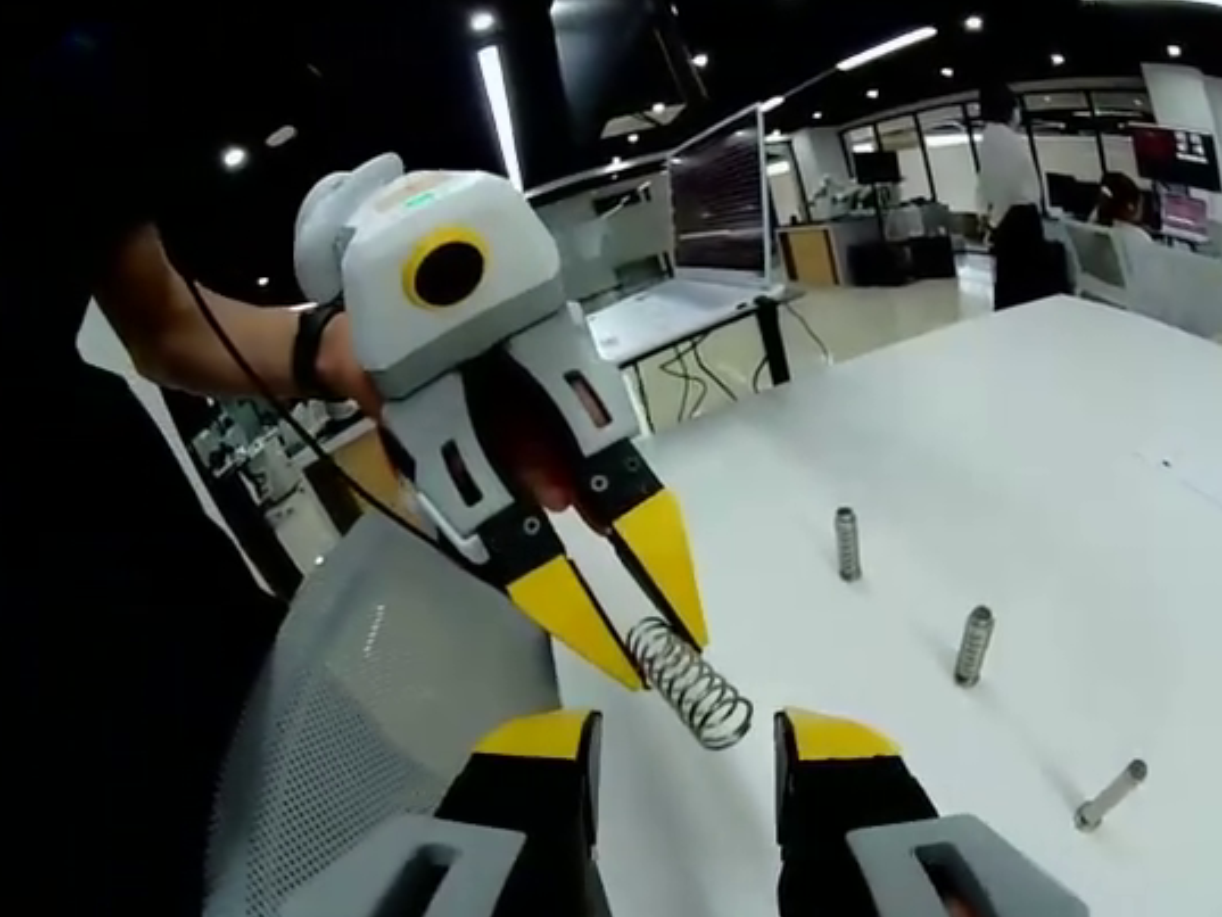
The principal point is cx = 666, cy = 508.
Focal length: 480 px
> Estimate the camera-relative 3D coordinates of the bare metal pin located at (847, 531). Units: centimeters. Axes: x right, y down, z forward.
(11.3, 1.6, 30.5)
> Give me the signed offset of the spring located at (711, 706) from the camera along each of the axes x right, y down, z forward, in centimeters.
(0.9, 5.1, 11.5)
